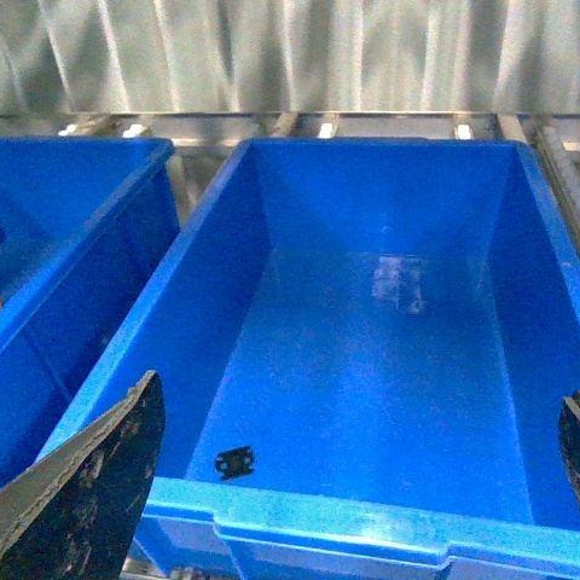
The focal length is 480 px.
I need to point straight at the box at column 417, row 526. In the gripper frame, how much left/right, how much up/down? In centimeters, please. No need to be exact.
Move 4 cm to the right and 15 cm down.

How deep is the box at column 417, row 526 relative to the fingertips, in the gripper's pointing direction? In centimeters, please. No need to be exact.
7 cm forward.

